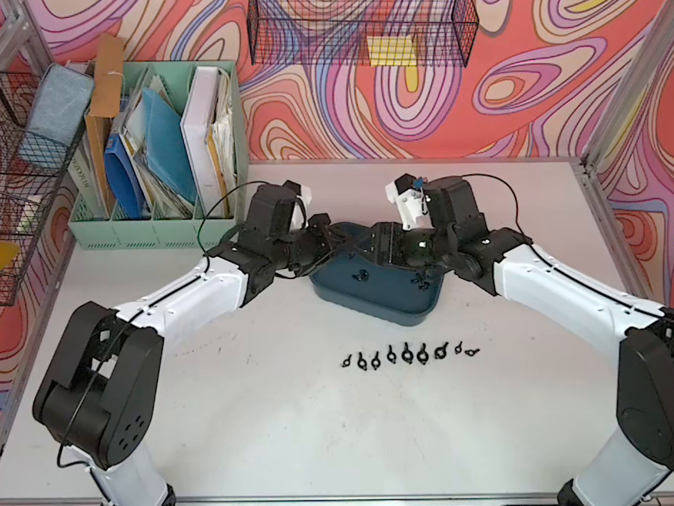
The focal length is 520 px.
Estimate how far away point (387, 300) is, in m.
0.955
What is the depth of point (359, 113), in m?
1.170
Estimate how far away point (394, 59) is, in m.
0.846
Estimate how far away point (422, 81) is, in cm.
110.9
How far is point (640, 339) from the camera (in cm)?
47.3
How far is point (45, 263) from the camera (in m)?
1.064
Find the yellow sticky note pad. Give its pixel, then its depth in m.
(401, 55), 0.844 m
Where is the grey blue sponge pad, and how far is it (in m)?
(61, 100), 0.824 m
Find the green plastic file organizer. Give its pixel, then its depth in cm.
(167, 174), 96.9 cm
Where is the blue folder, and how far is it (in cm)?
(166, 150), 96.0 cm
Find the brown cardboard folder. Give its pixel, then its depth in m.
(108, 98), 0.874 m
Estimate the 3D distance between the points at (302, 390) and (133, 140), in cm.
53.0
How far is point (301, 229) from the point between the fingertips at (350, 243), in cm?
10.4
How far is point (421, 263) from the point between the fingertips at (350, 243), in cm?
15.2
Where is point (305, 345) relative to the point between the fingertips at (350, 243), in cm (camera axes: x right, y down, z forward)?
-7.7, 18.9, 6.0
